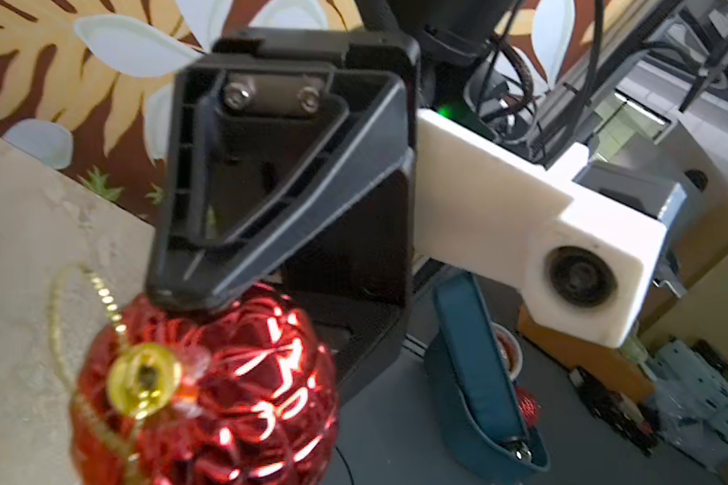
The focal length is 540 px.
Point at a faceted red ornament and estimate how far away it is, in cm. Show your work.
Pixel: (222, 470)
Opposite edges: (73, 435), (337, 412)
Apparent size = √((337 - 73)² + (435 - 412)²) = 265 px
Real size ≈ 5.0 cm
Depth = focal length · real size / apparent size = 540 · 5.0 / 265 = 10.2 cm
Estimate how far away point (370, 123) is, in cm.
13.4
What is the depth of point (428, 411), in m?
0.790
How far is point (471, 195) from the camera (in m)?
0.167
